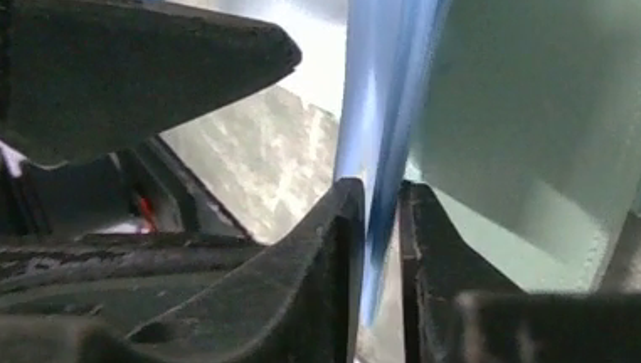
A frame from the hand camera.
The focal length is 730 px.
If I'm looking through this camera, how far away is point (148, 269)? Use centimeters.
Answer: 12.2
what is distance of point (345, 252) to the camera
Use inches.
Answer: 4.9
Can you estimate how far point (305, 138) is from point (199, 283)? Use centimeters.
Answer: 15.2
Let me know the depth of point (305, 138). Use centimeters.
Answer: 26.9
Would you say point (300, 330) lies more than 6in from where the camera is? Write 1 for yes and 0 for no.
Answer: 0
